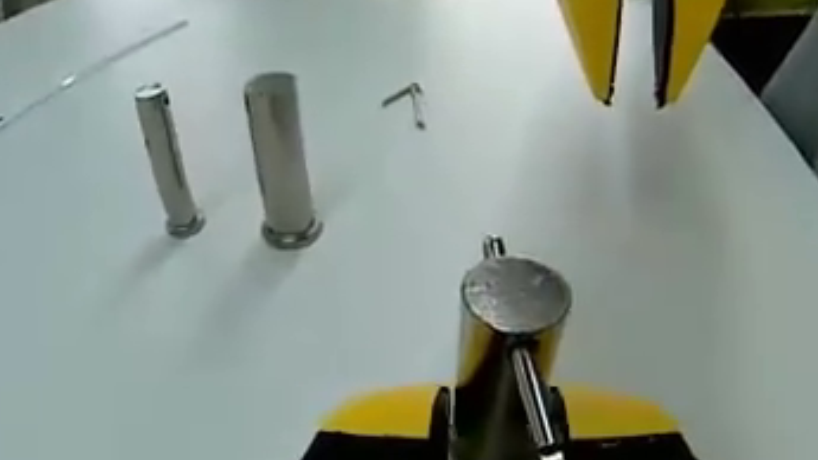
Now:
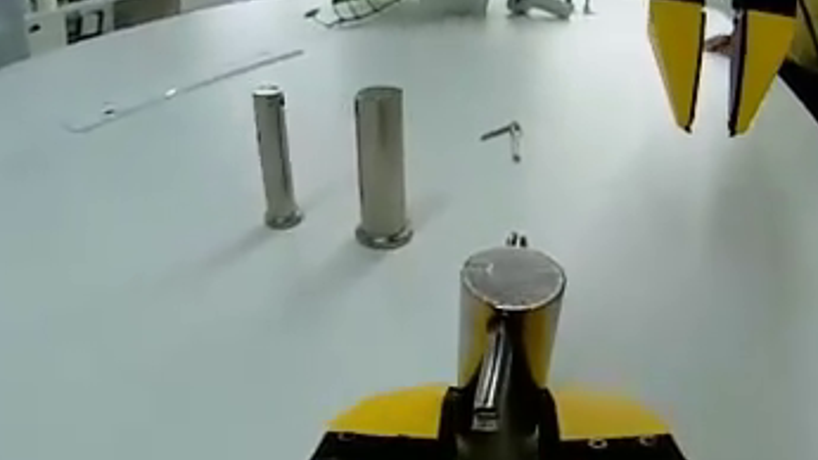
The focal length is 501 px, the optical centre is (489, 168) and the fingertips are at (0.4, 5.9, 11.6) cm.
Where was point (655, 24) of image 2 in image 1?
out of view
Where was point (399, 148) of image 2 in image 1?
[297, 137]
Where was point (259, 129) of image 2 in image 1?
[146, 135]
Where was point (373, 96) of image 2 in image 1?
[264, 87]
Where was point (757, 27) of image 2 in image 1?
out of view
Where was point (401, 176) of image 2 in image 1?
[303, 167]
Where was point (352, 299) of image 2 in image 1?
[267, 306]
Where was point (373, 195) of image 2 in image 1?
[275, 191]
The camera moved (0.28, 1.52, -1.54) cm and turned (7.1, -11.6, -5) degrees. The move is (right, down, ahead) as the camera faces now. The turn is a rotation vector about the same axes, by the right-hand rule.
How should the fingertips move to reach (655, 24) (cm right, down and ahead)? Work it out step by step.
Same point in image 1: out of view, so can't triangulate
Estimated depth: about 17.2 cm
Right of the camera: about 6.1 cm
Down from the camera: about -5.3 cm
From the fingertips = (right, down, depth) - fingertips = (6.1, -5.3, 17.2) - (0.4, 5.9, 11.6) = (5.7, -11.2, 5.6) cm
Between the fingers? no
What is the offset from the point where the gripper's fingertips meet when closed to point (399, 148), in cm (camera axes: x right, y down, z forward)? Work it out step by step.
Same point in image 1: (297, 137)
Lens distortion: small
Without the rotation = (297, 137) rotated by (-7.1, 11.6, 5) degrees = (407, 188)
Shift in y = 188 - 148 = 40 px
Pixels from centre = 188 - 168 = 20 px
Depth = (focal length * move down - pixels from centre * move ahead) / shift = (501 * 1.52 - 20 * (-1.54)) / 40 = (761.52 - (-30.8)) / 40 = 792.32 / 40 = 19.8 cm
Right of the camera = (x - centre x) * depth / focal length = (399 - 489) * 19.8 / 501 = -3.6 cm
Down from the camera = (y - centre y) * depth / focal length = (148 - 168) * 19.8 / 501 = -0.8 cm
From the fingertips = (right, down, depth) - fingertips = (-3.6, -0.8, 19.8) - (0.4, 5.9, 11.6) = (-4.0, -6.7, 8.2) cm
Between the fingers? no
